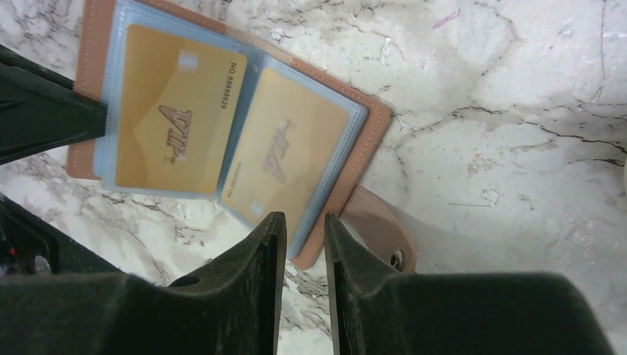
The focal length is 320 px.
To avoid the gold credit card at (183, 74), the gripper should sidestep right.
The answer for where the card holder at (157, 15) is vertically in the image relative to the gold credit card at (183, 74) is up.
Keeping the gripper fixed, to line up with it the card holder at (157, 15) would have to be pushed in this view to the right.
